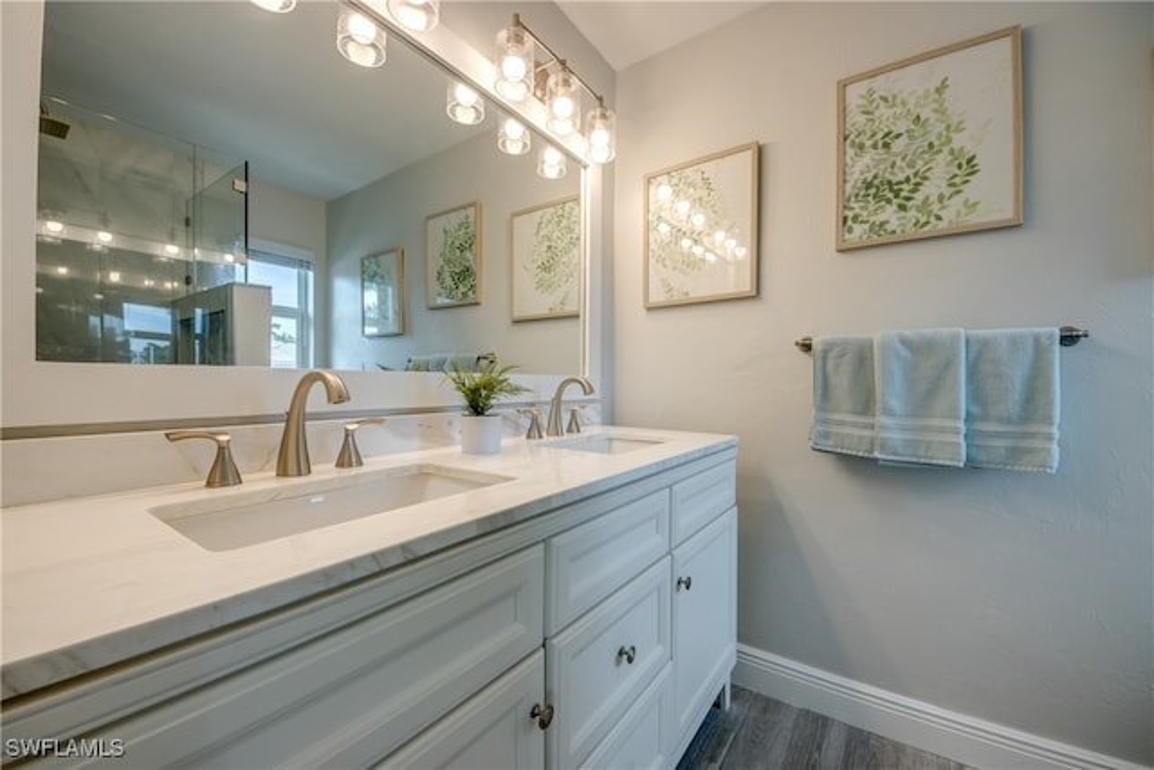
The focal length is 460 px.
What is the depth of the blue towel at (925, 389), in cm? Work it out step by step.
Edge pixels: (923, 329), (923, 464)
Actual size: about 34.2 cm
Apparent size = 464 - 329 = 135 px
Depth = focal length * actual size / apparent size = 460 * 34.2 / 135 = 116.5 cm
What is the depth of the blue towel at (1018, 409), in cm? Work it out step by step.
Edge pixels: (1012, 328), (1012, 470)
Actual size: about 33.4 cm
Apparent size = 470 - 328 = 142 px
Depth = focal length * actual size / apparent size = 460 * 33.4 / 142 = 108.2 cm
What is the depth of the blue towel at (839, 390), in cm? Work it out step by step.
Edge pixels: (846, 337), (844, 455)
Actual size: about 33.4 cm
Apparent size = sqrt((846 - 844)^2 + (455 - 337)^2) = 118 px
Depth = focal length * actual size / apparent size = 460 * 33.4 / 118 = 130.2 cm
